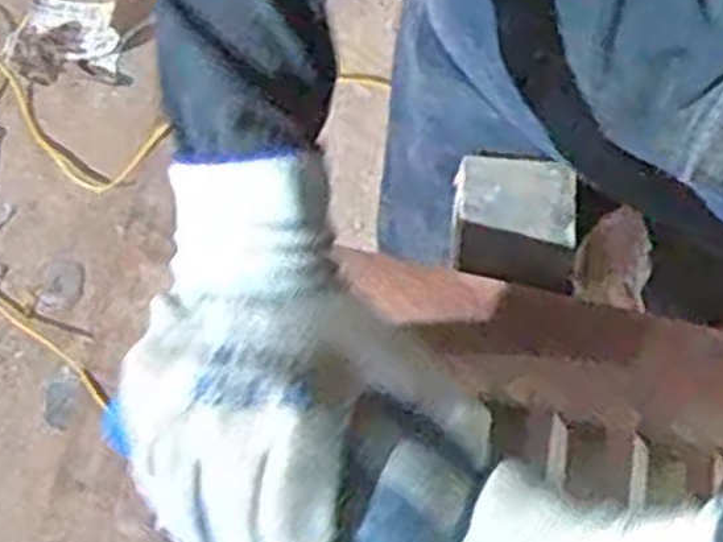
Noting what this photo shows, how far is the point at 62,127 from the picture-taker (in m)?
1.42

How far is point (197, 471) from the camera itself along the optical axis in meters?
0.34

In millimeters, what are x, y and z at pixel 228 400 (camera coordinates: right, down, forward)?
(-44, 42, 335)

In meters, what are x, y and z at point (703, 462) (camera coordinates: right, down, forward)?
(0.170, 0.095, 0.526)

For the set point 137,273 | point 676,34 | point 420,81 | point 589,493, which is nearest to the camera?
point 676,34

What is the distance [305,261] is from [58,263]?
1079mm

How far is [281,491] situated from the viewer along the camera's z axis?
0.34m

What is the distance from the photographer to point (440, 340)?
21.15 inches

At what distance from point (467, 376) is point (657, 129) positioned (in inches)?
6.15

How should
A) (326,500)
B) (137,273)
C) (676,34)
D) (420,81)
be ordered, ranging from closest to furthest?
(326,500)
(676,34)
(420,81)
(137,273)

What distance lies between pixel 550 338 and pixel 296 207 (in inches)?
8.48

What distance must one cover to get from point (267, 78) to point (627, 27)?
0.17 metres

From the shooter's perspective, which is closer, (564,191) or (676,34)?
(676,34)

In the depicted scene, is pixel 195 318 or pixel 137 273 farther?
pixel 137 273

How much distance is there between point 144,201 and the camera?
1393mm

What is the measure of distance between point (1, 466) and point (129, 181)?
1.350 feet

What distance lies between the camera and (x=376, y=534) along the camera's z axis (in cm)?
35.4

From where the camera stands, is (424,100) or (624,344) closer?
(624,344)

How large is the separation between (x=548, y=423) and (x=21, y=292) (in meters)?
1.01

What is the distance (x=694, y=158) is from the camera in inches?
17.99

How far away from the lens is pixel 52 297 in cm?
136.3

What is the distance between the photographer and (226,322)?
352mm

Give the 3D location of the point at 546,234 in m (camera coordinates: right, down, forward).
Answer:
(0.110, -0.022, 0.617)
